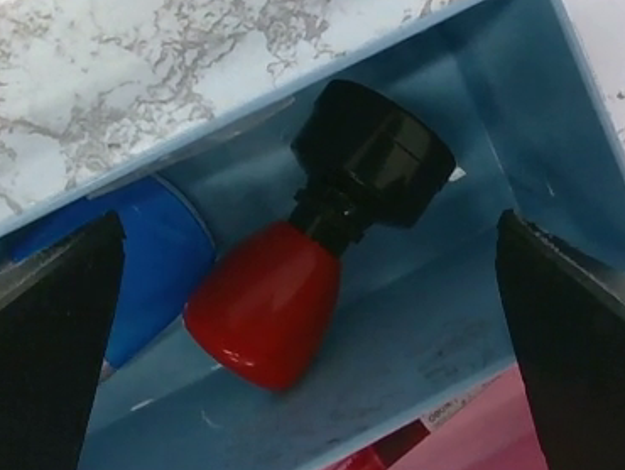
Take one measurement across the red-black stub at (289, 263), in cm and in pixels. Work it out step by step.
True span ≈ 7.5 cm
Edges: (218, 359), (404, 109)
Span in pixels = √((404 - 218)² + (359 - 109)²) = 312 px
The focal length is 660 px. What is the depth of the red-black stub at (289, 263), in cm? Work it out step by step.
Depth = focal length × true span / span in pixels = 660 × 7.5 / 312 = 15.9 cm
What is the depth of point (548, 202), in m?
0.183
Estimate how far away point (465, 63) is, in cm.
19.9
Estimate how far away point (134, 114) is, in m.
0.194
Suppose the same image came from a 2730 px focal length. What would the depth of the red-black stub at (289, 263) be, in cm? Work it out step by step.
Depth = focal length × true span / span in pixels = 2730 × 7.5 / 312 = 65.6 cm
